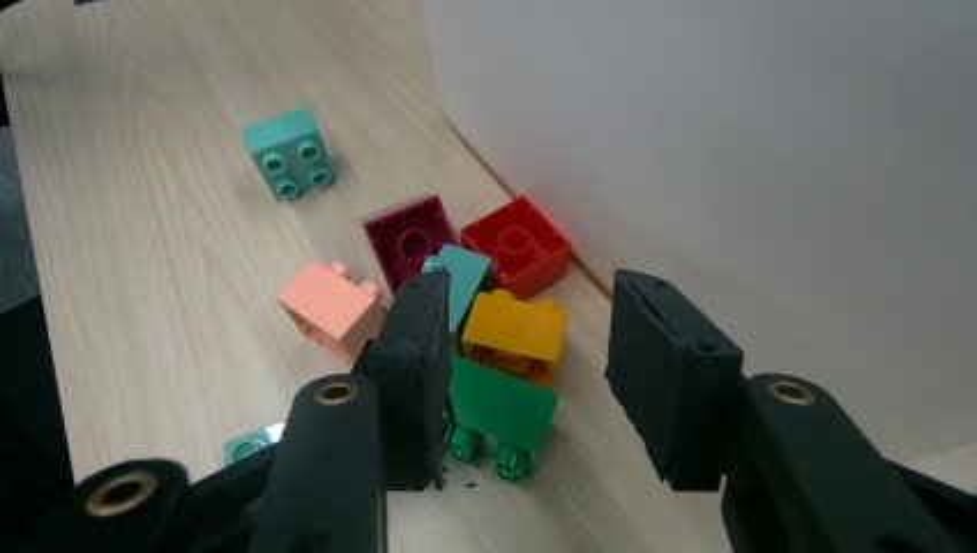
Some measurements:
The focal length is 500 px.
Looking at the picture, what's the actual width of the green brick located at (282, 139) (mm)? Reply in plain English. A grasp on the green brick located at (282, 139) requires a jaw opening of about 30 mm.
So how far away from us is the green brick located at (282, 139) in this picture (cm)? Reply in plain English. The distance from the camera to the green brick located at (282, 139) is 21.9 cm.
